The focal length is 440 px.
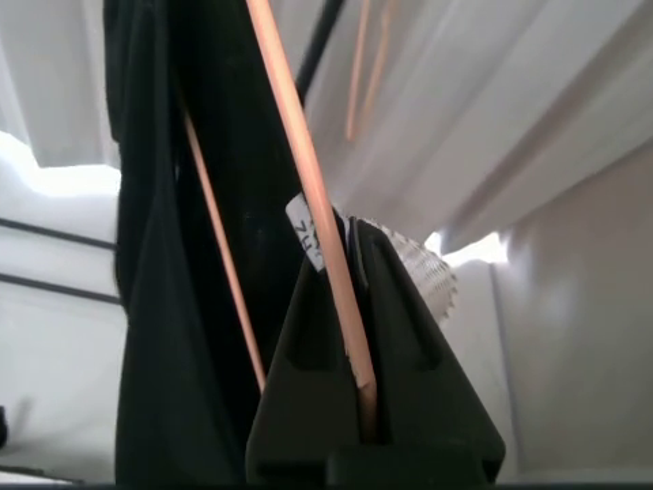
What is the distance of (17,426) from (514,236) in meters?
1.500

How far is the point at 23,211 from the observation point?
42.82 inches

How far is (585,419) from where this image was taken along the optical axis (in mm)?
1113

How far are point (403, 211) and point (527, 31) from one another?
20.85 inches

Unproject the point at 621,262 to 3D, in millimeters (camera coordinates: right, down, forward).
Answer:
(749, 44, 1137)

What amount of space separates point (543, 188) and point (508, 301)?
0.468 metres

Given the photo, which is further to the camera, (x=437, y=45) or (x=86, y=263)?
(x=86, y=263)

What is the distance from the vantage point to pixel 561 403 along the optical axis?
3.910ft

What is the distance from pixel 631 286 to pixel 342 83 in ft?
2.821

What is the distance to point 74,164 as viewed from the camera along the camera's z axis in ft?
3.696

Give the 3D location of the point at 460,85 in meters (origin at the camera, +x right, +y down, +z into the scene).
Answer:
(0.260, -0.313, 0.866)

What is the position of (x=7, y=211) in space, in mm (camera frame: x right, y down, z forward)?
(-821, -86, 1075)

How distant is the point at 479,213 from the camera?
3.989ft

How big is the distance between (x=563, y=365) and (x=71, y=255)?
52.86 inches

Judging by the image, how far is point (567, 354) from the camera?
1215 millimetres

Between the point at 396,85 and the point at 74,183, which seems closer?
the point at 396,85

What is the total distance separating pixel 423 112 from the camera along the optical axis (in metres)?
0.926

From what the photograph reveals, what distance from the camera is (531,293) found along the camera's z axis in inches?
54.63

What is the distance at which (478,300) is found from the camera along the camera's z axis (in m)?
1.468

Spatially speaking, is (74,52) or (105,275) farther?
(105,275)

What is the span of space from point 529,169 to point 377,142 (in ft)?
1.253
